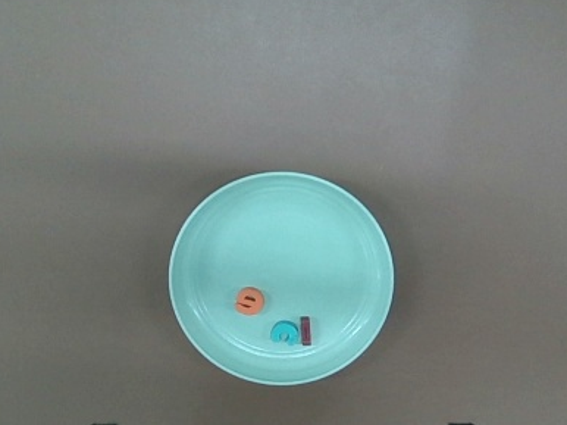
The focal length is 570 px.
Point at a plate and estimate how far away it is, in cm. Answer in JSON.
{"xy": [284, 234], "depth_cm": 51.5}
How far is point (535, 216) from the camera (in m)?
0.524
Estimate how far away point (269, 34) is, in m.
0.481
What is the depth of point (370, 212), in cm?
51.8
